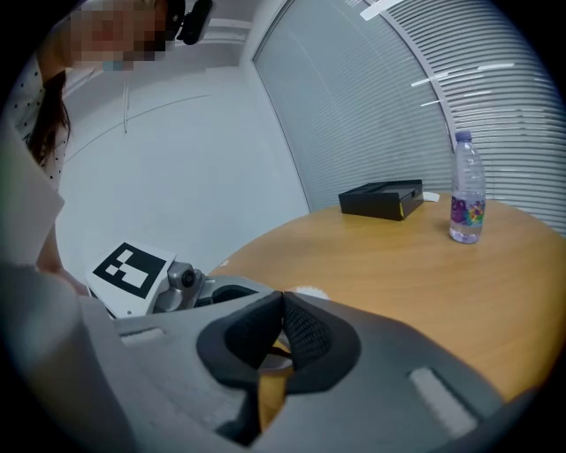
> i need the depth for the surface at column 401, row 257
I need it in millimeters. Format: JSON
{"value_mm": 196}
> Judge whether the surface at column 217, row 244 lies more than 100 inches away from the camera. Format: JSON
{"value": false}
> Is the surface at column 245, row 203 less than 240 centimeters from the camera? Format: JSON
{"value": true}
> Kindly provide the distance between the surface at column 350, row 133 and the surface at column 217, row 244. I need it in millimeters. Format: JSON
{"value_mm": 1339}
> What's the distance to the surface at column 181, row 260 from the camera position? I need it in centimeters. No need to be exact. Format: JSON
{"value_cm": 101}
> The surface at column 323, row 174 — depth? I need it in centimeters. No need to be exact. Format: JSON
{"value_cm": 98}
